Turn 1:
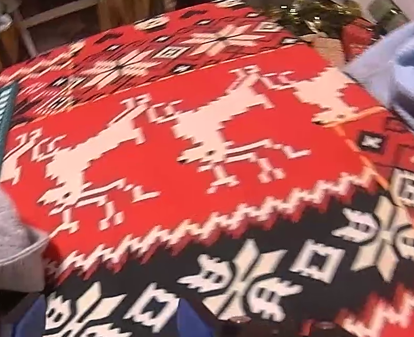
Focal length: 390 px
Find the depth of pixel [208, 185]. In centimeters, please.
roughly 27 centimeters

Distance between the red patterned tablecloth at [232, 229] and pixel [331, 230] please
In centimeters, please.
roughly 6 centimeters

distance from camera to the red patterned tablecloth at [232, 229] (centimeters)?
roughly 24 centimeters

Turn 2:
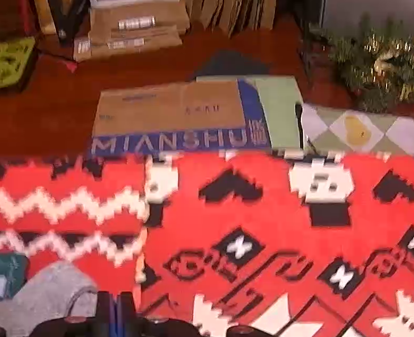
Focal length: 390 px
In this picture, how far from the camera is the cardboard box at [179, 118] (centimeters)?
roughly 105 centimeters

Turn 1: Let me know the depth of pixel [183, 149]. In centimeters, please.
roughly 30 centimeters

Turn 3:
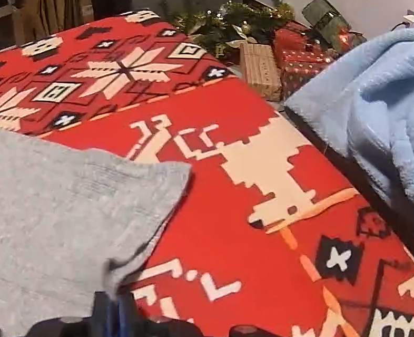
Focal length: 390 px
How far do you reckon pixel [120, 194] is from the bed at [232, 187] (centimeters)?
roughly 6 centimeters

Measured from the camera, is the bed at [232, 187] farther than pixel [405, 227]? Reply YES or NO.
NO

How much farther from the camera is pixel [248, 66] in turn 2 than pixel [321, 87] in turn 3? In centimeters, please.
90 centimeters

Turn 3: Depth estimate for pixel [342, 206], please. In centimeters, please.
roughly 21 centimeters

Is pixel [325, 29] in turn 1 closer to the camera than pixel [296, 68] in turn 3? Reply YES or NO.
NO

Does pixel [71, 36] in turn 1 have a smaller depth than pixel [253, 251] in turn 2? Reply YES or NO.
NO

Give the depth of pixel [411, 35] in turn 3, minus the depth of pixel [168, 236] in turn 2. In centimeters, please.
7 centimeters

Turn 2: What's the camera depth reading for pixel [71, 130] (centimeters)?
roughly 105 centimeters

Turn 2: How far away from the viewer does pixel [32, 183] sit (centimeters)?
roughly 27 centimeters

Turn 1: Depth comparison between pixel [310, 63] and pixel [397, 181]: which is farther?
pixel [310, 63]

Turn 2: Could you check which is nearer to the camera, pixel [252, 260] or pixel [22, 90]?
pixel [252, 260]

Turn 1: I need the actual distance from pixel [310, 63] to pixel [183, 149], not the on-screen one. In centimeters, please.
roughly 18 centimeters

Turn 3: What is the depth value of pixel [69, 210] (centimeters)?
roughly 21 centimeters

